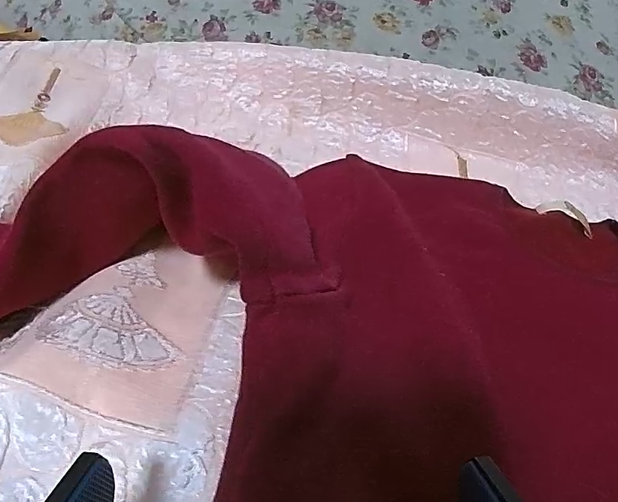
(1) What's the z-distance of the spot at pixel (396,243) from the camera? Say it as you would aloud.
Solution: Two hundred twenty-seven millimetres.
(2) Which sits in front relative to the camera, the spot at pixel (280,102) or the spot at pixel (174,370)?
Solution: The spot at pixel (174,370).
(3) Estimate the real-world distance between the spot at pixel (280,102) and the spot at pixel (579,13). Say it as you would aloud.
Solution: Three hundred seventeen millimetres.
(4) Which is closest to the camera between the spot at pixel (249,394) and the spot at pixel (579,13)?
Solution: The spot at pixel (249,394).
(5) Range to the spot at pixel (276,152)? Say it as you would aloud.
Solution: Three hundred fifty-six millimetres.
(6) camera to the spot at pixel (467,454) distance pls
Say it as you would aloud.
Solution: One hundred thirty-seven millimetres.
